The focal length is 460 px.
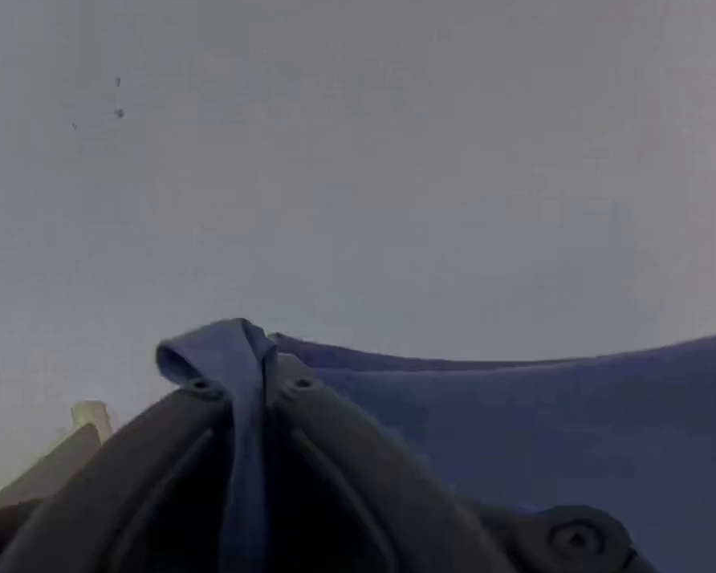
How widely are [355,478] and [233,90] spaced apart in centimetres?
70.8

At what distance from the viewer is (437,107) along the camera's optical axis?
2.176ft

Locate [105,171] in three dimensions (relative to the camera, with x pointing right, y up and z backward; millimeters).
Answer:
(-445, 192, -702)

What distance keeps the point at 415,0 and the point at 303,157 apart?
0.312 meters

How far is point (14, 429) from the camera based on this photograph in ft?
2.843

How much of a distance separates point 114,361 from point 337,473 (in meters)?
0.863

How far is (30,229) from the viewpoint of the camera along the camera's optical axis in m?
0.735

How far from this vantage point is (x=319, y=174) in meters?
0.696

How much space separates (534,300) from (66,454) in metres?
0.837

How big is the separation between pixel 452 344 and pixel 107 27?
824 mm

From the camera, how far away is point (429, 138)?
2.219 ft

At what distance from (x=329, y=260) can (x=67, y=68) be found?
602 millimetres

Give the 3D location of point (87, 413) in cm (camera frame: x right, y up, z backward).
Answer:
(-51.7, -28.5, -79.6)

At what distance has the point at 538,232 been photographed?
711mm

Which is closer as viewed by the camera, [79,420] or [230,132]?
[230,132]

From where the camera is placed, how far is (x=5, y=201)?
72.2 cm

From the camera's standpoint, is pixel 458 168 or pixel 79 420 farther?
pixel 79 420

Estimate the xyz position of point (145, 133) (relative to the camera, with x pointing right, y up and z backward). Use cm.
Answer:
(-35.8, 25.3, -68.3)

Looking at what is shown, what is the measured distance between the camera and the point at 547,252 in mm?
719

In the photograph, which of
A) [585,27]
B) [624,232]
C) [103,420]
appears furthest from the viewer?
[103,420]

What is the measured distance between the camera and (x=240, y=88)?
66.0cm

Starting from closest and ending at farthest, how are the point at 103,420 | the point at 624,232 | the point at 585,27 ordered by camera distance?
1. the point at 585,27
2. the point at 624,232
3. the point at 103,420
